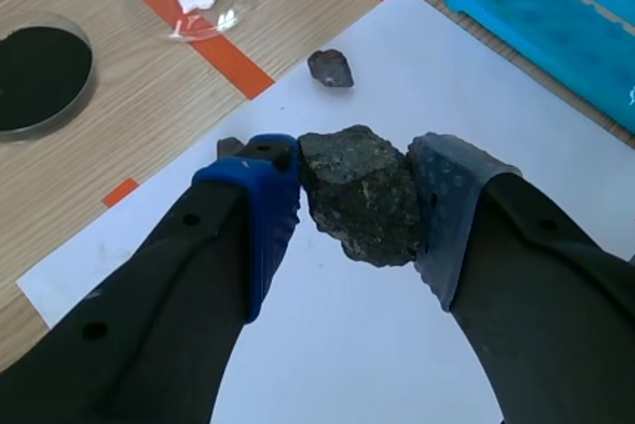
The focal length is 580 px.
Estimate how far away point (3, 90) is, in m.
0.34
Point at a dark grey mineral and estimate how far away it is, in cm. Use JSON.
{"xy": [358, 191], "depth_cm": 14.3}
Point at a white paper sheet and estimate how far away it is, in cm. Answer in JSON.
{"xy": [355, 346], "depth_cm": 27.9}
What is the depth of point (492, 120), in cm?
34.3
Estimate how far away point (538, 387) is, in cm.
9.8
